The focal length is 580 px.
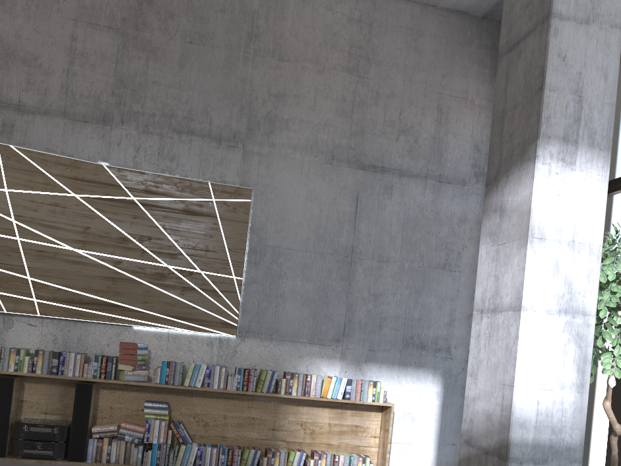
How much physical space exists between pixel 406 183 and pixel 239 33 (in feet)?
7.57

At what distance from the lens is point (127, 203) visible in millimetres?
5755

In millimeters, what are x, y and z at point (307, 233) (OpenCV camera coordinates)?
(-28, 9, 6121)

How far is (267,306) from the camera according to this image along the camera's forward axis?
591cm

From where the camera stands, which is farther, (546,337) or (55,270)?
(55,270)

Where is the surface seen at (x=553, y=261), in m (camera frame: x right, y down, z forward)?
(1.18, 0.14, 2.83)

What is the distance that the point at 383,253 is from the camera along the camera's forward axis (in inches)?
246

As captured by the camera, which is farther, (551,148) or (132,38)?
(132,38)

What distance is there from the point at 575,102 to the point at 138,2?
4.64 meters

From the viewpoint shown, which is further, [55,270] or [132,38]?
[132,38]

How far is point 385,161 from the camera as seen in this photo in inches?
253

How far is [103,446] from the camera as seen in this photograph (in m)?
5.12

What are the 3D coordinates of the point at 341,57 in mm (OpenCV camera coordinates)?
(327, -1828, 6502)

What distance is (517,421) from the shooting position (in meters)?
2.67

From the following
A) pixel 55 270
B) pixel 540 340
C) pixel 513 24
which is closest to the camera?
pixel 540 340

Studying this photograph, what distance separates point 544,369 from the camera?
274cm

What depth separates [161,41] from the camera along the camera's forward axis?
6.12m

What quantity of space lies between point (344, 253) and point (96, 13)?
337 centimetres

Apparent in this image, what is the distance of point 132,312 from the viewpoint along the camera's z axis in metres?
5.57

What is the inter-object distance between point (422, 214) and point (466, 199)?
56 centimetres

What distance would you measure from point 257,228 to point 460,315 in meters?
2.42

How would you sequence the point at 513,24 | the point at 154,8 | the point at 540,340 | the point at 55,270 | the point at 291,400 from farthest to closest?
the point at 154,8, the point at 291,400, the point at 55,270, the point at 513,24, the point at 540,340

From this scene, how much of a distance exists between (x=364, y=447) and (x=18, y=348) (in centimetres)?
352
